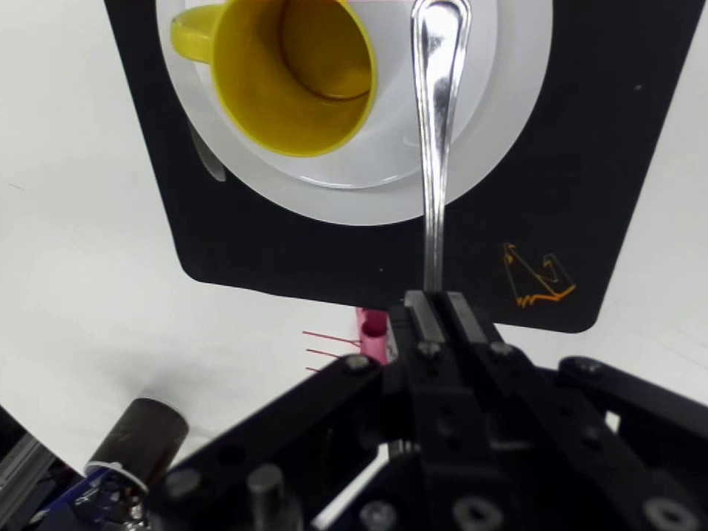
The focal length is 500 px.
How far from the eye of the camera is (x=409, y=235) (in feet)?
1.318

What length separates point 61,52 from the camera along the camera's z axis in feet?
1.252

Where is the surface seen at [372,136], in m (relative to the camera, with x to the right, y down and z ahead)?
(0.012, -0.086, 0.339)

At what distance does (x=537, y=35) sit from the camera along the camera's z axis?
11.08 inches

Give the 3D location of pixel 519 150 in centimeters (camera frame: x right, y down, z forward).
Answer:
(11.2, -7.8, 34.5)

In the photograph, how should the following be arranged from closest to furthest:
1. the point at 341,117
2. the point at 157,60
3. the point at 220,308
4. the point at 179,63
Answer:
the point at 341,117 → the point at 179,63 → the point at 157,60 → the point at 220,308

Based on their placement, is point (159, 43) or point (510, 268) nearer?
point (159, 43)

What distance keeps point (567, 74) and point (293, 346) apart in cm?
34.7

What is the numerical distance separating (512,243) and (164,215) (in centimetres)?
30.4

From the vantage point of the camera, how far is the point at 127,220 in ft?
1.550

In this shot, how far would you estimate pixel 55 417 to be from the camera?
29.56 inches

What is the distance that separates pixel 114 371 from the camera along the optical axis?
0.633m

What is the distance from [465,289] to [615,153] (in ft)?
0.491

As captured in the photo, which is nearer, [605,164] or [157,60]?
[605,164]

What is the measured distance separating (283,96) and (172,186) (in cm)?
18.2

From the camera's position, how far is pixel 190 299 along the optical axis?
517 millimetres

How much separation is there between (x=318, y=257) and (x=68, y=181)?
0.808 feet

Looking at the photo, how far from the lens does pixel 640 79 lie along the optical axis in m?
0.304

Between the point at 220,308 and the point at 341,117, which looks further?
the point at 220,308

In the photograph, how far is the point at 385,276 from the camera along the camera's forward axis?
1.418 ft

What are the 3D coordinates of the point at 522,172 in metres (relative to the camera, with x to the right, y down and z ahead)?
(0.116, -0.065, 0.353)

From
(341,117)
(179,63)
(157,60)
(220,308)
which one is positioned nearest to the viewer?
(341,117)

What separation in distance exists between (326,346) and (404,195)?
0.212 metres
